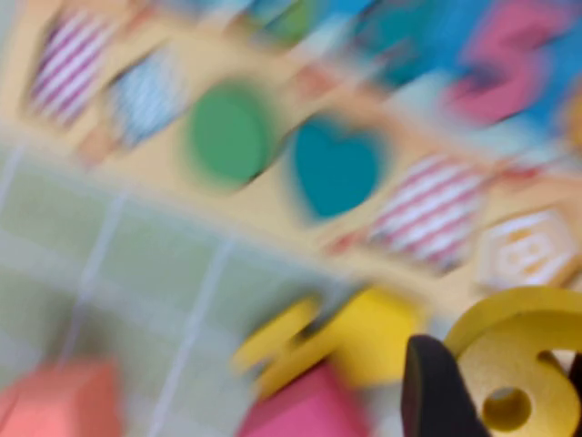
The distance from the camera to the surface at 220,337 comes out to 24 cm.
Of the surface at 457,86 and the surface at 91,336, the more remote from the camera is the surface at 91,336.
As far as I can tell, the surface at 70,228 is 25 cm from the camera.
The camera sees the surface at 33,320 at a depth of 26 cm.
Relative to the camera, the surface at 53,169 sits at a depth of 25 cm.
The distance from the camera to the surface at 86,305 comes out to 25 cm.
